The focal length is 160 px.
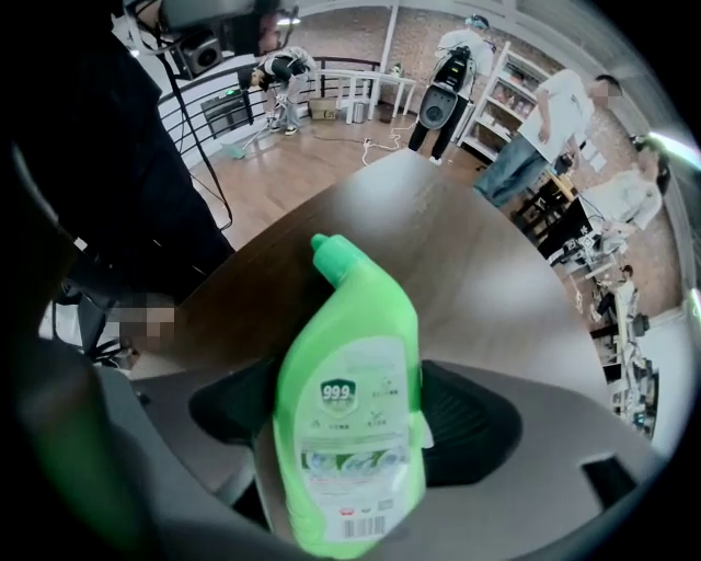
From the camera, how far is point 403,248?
0.533 ft

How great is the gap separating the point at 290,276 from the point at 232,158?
226.6cm

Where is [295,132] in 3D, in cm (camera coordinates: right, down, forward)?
(-70.1, -186.8, 163.9)

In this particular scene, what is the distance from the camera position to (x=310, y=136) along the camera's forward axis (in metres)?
1.613

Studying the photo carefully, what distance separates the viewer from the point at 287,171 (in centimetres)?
131.5

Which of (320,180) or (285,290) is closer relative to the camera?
(285,290)

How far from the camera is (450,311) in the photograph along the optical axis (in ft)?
0.457

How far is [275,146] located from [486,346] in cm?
231.1

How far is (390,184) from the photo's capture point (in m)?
0.202

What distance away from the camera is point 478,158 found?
204.8 cm

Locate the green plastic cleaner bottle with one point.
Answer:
(348, 422)

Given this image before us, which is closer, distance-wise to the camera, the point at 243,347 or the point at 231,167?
the point at 243,347

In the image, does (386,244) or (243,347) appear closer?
(243,347)

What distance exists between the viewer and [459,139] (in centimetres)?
203.6

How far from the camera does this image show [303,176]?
1293 mm

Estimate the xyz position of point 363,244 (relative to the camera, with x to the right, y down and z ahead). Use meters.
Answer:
(0.013, -0.033, 0.159)

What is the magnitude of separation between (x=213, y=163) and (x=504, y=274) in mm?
2556

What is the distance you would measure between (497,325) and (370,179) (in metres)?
0.234
